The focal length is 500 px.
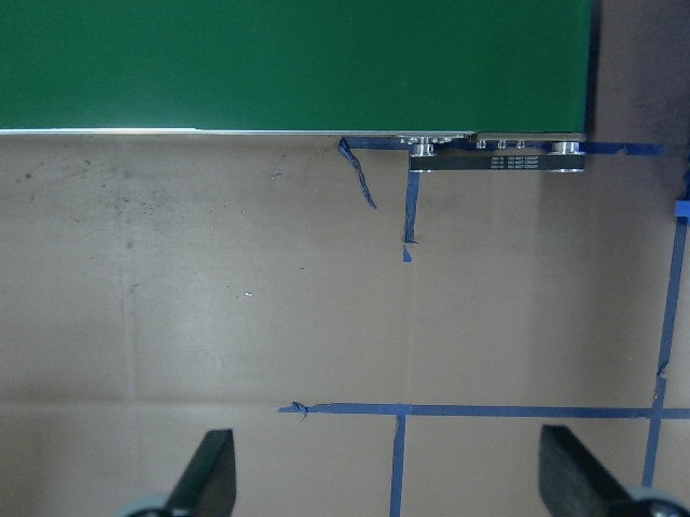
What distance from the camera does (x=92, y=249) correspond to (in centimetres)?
43.7

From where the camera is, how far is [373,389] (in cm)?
46.0

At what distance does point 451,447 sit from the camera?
469 mm

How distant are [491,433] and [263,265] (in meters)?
0.262

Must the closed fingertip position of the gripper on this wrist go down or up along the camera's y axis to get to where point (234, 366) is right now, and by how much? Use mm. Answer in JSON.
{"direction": "down", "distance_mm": 41}

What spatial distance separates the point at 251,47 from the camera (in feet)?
1.144

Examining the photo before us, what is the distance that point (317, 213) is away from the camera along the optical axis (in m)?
0.435

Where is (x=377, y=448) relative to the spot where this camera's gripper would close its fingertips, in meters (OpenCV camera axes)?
(0.017, 0.120, 0.309)

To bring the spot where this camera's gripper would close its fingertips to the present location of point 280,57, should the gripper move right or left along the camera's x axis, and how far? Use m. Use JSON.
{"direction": "left", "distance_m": 0.058}

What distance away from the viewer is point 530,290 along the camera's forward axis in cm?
44.7

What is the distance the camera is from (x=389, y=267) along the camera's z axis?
1.452ft

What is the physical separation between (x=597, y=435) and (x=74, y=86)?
20.75 inches

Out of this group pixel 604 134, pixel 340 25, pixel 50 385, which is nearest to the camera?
pixel 340 25

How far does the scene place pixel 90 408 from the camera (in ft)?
1.510

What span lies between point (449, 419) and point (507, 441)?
0.059 meters

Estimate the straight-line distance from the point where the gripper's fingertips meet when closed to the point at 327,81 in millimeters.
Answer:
266

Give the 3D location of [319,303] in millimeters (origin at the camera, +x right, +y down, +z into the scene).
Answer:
(-25, 40, 447)

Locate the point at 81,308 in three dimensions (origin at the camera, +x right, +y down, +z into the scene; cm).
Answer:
(-23.6, 4.5, 44.5)

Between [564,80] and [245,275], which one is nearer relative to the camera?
[564,80]

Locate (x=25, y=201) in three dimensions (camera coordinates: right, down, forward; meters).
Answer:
(-0.277, -0.049, 0.430)

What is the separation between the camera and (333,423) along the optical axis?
0.465 m

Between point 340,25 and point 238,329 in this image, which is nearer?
point 340,25

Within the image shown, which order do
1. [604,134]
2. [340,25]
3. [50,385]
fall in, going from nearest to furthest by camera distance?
[340,25]
[604,134]
[50,385]

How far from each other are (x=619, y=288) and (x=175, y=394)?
1.353 feet

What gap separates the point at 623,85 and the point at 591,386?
0.266m

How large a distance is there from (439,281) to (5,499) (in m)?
0.459

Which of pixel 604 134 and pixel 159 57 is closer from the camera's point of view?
pixel 159 57
